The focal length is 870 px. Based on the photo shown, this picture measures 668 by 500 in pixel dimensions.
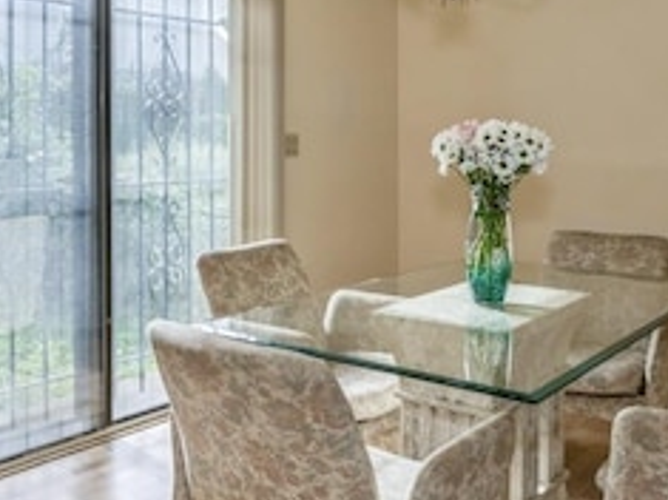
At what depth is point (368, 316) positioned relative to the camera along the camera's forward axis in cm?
259

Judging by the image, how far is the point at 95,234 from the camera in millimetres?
3621

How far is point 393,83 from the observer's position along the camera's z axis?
525 cm

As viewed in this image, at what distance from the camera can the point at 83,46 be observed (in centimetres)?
348

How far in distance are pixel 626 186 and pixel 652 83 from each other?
55 cm

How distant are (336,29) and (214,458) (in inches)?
133

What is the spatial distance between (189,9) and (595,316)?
2.36 metres

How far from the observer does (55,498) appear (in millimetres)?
3180

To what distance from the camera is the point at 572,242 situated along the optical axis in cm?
364

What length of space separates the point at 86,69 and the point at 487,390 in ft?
7.65

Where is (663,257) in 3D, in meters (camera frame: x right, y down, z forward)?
(1.28, 0.01, 3.45)

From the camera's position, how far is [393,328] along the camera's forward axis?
247 centimetres

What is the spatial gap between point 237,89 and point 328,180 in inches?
33.9

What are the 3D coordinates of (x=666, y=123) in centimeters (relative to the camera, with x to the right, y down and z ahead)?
(169, -66, 441)

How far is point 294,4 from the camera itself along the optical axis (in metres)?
4.42

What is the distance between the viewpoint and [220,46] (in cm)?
411

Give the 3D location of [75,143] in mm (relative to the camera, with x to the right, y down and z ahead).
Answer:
(-1063, -447, 3508)
